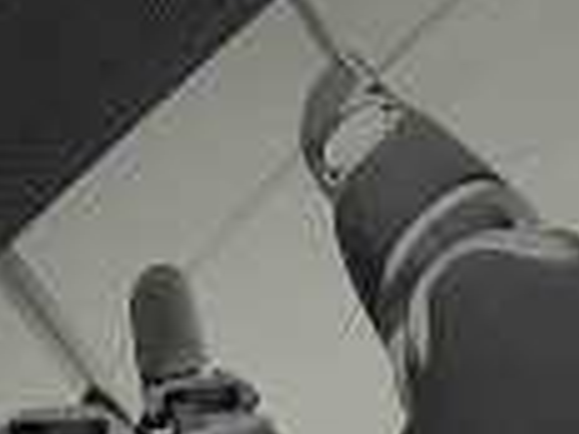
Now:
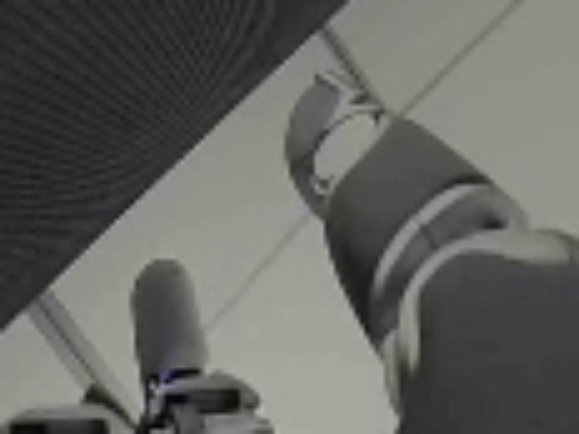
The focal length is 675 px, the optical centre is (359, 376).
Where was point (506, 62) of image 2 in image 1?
[474, 28]
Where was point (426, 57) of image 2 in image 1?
[394, 20]
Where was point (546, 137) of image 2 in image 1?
[513, 103]
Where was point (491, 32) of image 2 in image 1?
out of view
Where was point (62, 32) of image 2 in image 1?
out of view
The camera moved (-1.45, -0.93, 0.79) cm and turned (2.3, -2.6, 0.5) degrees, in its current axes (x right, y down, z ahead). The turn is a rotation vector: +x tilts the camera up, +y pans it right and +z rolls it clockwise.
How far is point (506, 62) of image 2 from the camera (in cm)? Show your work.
Match in image 1: (474, 28)
Lens distortion: too large to triangulate
Estimated depth ≈ 156.6 cm
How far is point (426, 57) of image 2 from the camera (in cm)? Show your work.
Match in image 1: (394, 20)
Lens distortion: too large to triangulate
Estimated depth ≈ 164.3 cm
